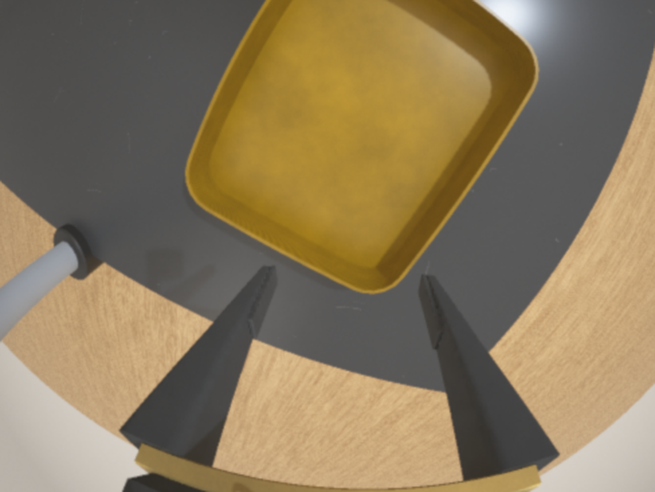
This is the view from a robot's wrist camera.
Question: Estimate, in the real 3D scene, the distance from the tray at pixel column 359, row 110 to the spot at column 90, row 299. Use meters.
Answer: About 1.982m apart.

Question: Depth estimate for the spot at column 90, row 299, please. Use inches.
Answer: Somewhere near 55.8in.

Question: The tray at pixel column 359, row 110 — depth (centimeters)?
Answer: 23.8cm, roughly.

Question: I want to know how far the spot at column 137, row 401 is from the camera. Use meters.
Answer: The spot at column 137, row 401 sits about 1.947m away.

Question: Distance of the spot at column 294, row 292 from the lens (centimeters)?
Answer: Roughly 33.7cm from the viewpoint.

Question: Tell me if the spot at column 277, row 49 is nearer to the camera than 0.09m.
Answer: No.

